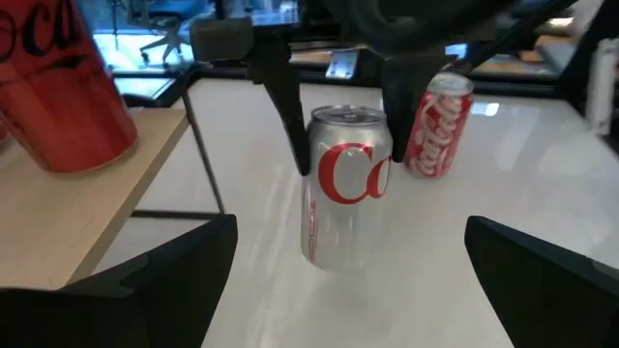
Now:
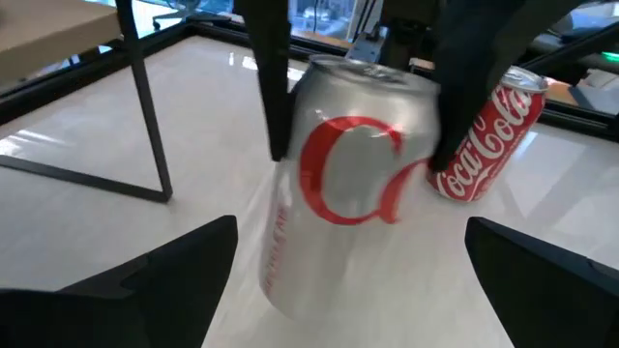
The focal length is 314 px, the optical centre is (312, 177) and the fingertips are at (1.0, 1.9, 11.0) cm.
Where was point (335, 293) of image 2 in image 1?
[356, 249]
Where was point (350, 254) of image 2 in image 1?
[358, 221]
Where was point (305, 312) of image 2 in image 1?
[342, 266]
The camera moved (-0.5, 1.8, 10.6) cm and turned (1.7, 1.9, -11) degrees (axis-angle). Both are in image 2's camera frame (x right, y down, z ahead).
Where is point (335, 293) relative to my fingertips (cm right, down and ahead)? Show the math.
Same point in image 1: (356, 249)
Lens distortion: small
Corrected for the turn = (356, 249) rotated by (-1.7, -1.9, 11) degrees = (330, 265)
Shift in y = 265 - 293 = -28 px
Pixels from centre = 265 - 177 = 88 px
Depth = (focal length × move down - pixels from centre × move ahead) / shift = (314 × 1.8 - 88 × 10.6) / (-28) = (565.2 - 932.8) / (-28) = -367.6 / (-28) = 13.1 cm
Right of the camera = (x - centre x) × depth / focal length = (335 - 312) × 13.1 / 314 = 1.0 cm
Down from the camera = (y - centre y) × depth / focal length = (293 - 177) × 13.1 / 314 = 4.8 cm
Offset = (right, down, depth) - fingertips = (1.0, 4.8, 13.1) - (1.0, 1.9, 11.0) = (0.0, 2.9, 2.1) cm
If I closed now, would that point be between the fingertips? no
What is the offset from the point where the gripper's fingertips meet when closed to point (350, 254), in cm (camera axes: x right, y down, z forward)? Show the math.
Same point in image 1: (358, 221)
Lens distortion: too large to triangulate
Estimated depth ≈ 12.1 cm
Right of the camera = (x - centre x) × depth / focal length = (350 - 312) × 12.1 / 314 = 1.5 cm
Down from the camera = (y - centre y) × depth / focal length = (254 - 177) × 12.1 / 314 = 3.0 cm
Offset = (right, down, depth) - fingertips = (1.5, 3.0, 12.1) - (1.0, 1.9, 11.0) = (0.5, 1.1, 1.1) cm
If I closed now, would that point be between the fingertips? maybe
